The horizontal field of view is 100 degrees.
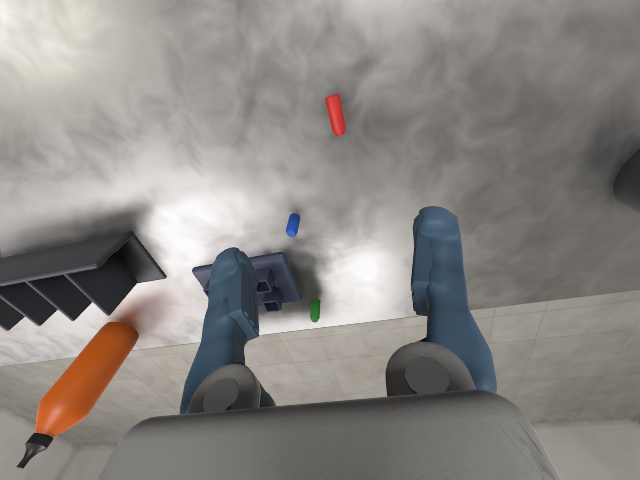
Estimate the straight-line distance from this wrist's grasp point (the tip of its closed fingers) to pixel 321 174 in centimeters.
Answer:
27.9

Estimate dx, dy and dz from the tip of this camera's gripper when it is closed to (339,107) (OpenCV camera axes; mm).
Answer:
(19, -160, 196)

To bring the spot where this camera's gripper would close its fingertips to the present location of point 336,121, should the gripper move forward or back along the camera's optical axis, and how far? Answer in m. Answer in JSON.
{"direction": "forward", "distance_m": 0.203}

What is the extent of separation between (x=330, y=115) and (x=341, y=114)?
1.3cm

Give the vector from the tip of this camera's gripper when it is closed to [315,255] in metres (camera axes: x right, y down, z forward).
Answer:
(-0.012, 0.024, 0.348)

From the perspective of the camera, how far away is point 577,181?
375mm

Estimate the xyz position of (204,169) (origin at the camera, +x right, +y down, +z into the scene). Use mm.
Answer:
(-166, -102, 388)

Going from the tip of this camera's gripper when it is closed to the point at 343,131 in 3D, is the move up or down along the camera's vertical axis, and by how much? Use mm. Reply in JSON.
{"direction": "up", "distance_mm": 138}

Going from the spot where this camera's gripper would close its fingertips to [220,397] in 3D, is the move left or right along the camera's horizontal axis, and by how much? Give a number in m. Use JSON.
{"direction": "left", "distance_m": 0.029}

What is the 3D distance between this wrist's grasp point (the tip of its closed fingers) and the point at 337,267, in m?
0.365

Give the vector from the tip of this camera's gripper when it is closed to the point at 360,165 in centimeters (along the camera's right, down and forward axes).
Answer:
(5.2, -10.7, 25.2)

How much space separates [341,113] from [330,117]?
1.4 cm

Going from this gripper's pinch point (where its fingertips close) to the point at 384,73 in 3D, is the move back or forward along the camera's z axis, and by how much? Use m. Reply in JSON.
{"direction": "forward", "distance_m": 0.188}

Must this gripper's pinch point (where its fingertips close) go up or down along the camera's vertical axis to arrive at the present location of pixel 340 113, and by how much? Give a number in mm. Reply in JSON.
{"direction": "up", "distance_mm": 155}

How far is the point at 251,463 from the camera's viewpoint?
4.1 centimetres

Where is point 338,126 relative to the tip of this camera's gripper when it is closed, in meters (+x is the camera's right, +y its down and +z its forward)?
(0.018, -0.142, 0.207)

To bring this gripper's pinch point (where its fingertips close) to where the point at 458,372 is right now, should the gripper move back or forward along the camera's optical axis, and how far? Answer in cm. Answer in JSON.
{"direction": "back", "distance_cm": 6.5}

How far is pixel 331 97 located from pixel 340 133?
42mm

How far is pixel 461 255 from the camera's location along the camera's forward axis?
88 mm

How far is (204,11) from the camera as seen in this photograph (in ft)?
0.937
